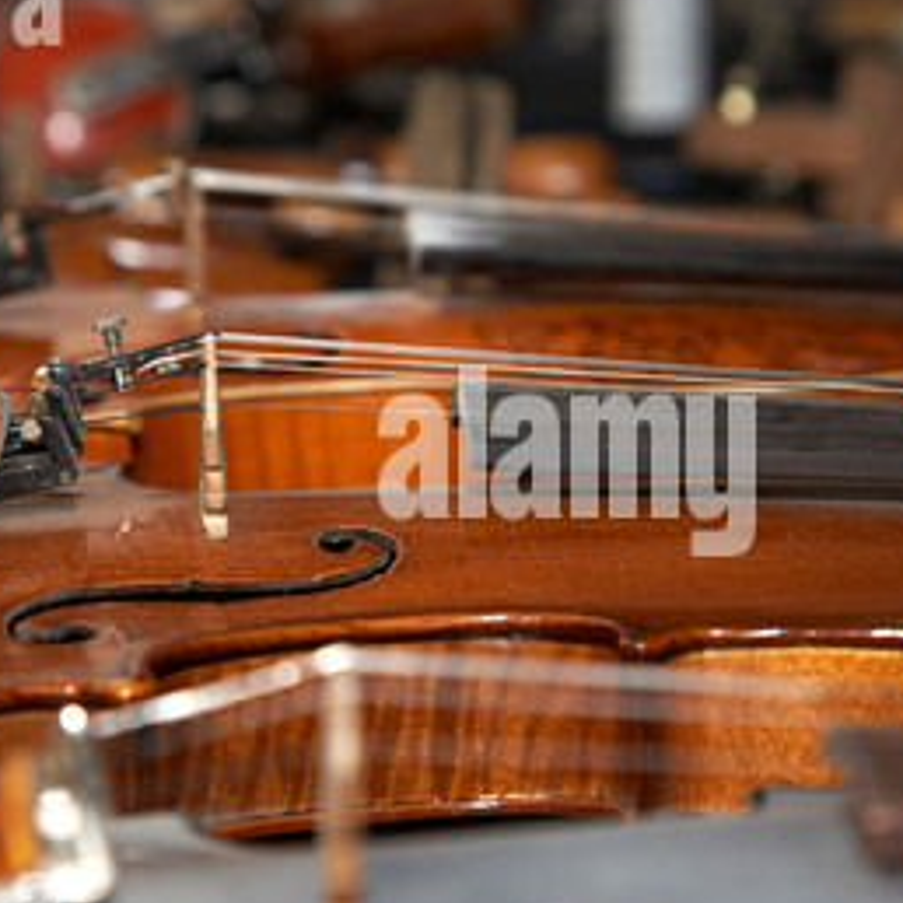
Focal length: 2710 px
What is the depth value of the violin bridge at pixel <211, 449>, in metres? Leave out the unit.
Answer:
0.470
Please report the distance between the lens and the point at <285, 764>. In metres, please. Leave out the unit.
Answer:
0.435
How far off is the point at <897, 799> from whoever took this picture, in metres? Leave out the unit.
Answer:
0.360
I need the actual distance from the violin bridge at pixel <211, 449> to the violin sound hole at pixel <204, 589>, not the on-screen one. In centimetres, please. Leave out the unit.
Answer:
3.1
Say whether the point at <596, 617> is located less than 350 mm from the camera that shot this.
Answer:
Nope
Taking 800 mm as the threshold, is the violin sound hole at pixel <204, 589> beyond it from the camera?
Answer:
Nope
